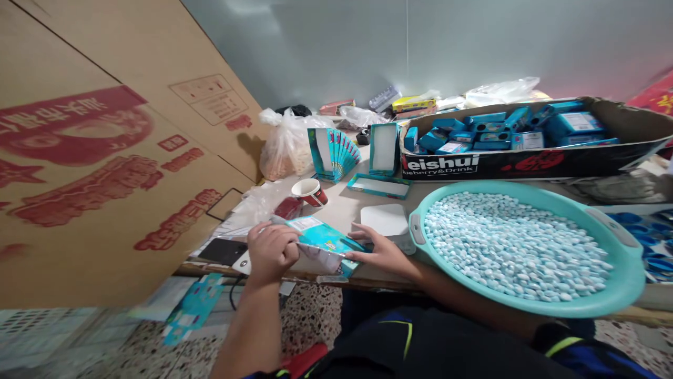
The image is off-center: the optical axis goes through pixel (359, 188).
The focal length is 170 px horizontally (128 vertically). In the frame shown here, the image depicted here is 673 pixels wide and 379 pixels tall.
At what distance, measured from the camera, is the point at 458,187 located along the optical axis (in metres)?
0.418

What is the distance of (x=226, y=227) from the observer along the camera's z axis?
0.617m

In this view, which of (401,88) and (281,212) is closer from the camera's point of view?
(281,212)

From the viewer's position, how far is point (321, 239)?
378 mm

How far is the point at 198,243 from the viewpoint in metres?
0.576

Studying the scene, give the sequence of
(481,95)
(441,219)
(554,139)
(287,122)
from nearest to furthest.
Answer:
(441,219) → (554,139) → (287,122) → (481,95)

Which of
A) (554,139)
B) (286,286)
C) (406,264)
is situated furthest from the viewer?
(286,286)

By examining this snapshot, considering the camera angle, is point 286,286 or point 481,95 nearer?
point 481,95

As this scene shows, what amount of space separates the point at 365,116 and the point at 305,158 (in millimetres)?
457

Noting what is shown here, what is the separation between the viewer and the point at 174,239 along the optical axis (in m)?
0.515

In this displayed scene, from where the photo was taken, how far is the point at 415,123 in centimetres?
64.1

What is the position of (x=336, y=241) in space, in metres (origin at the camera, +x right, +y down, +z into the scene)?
(-0.052, 0.161, 0.382)

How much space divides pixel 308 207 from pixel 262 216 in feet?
0.508

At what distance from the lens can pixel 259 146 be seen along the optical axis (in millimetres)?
789

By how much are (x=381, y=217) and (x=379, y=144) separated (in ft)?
1.140

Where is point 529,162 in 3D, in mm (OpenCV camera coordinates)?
(397, -80, 391)

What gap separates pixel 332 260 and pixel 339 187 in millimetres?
378

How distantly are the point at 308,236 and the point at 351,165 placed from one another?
1.390ft

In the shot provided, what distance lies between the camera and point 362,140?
829mm

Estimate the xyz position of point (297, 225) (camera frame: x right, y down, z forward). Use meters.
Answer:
(-0.149, 0.119, 0.402)

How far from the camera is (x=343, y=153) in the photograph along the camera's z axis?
2.057 ft

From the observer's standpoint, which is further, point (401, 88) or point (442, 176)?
point (401, 88)

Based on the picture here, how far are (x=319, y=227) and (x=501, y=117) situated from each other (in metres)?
0.714
